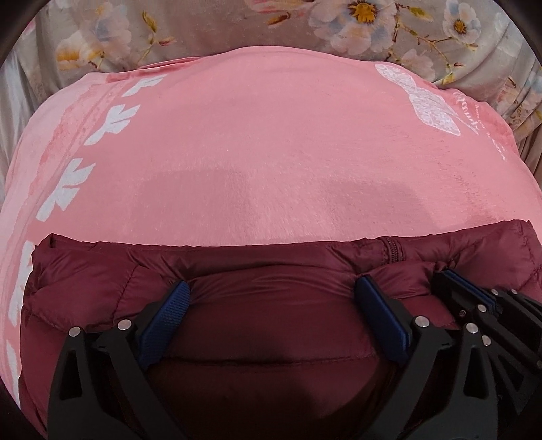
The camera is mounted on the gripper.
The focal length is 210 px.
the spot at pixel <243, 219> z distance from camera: 6.0 in
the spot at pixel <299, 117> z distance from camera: 8.8 in
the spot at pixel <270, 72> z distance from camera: 11.2 in
